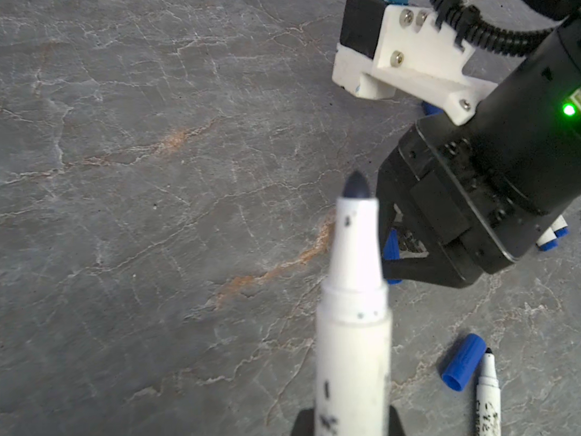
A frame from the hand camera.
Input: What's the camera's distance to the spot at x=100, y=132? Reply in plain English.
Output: In camera coordinates, the spot at x=100, y=132 has a depth of 9.5 inches.
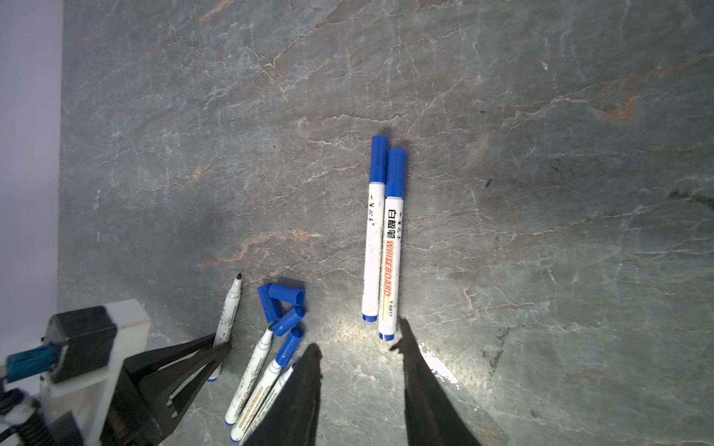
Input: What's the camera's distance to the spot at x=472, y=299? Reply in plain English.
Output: In camera coordinates, the spot at x=472, y=299 has a depth of 7.0 inches.
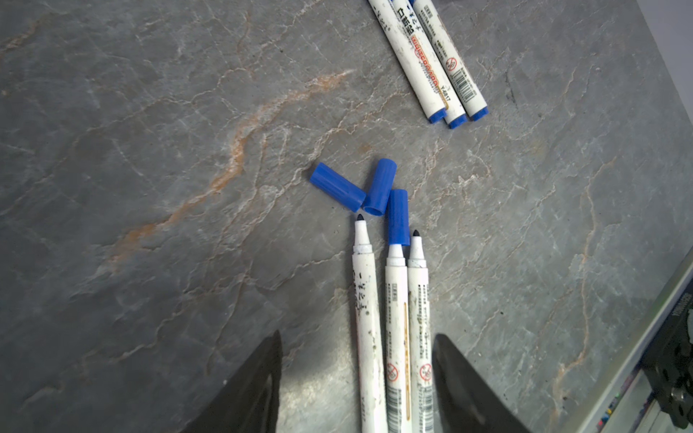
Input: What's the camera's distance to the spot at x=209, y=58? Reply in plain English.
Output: In camera coordinates, the spot at x=209, y=58 has a depth of 5.7 inches.
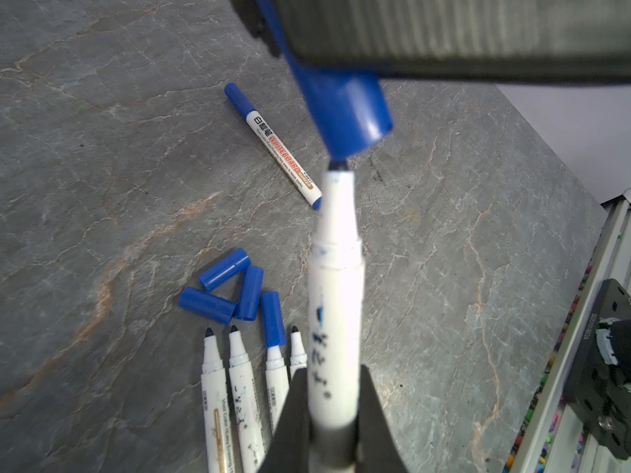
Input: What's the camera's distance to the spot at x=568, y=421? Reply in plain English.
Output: In camera coordinates, the spot at x=568, y=421 has a depth of 9.5 inches.
